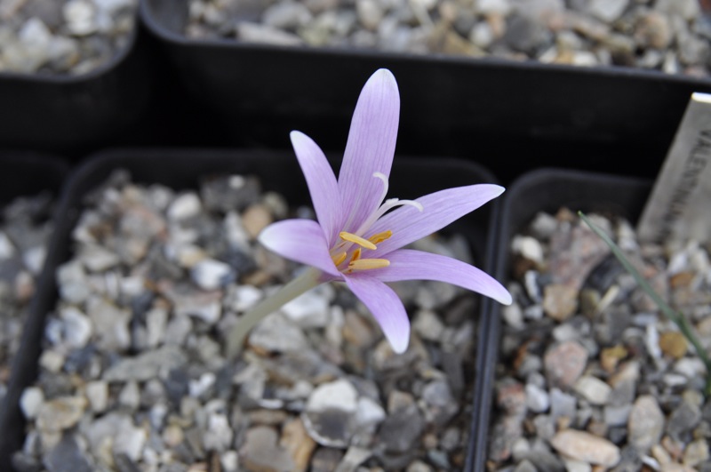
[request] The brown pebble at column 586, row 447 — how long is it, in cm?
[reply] close to 1.3 cm
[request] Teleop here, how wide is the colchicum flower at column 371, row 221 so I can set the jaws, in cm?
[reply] Approximately 4.3 cm.
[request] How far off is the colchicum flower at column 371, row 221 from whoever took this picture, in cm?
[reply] About 20.9 cm.
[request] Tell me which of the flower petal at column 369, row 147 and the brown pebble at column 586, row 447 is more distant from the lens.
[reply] The more distant is the brown pebble.
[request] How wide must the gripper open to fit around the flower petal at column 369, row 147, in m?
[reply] That'd be about 0.008 m.
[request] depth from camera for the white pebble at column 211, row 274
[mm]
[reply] About 263 mm.
